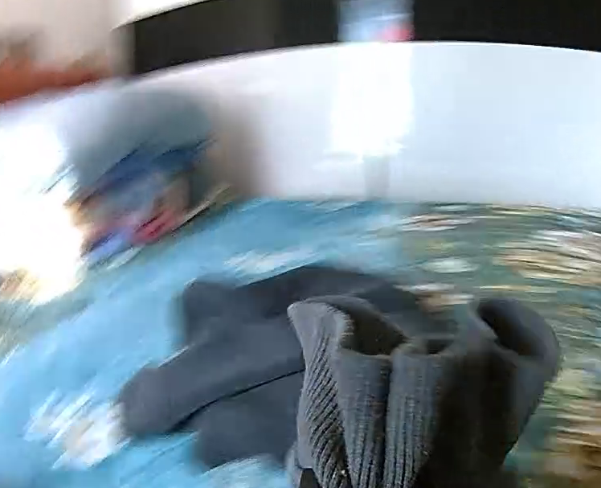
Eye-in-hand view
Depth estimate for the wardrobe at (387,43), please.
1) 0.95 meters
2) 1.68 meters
2
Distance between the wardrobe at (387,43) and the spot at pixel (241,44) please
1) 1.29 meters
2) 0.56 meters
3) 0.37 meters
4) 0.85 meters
2
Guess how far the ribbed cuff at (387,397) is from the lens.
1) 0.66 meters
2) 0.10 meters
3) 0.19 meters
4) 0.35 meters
2
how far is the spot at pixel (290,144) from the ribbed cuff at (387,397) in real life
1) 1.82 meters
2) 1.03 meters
1
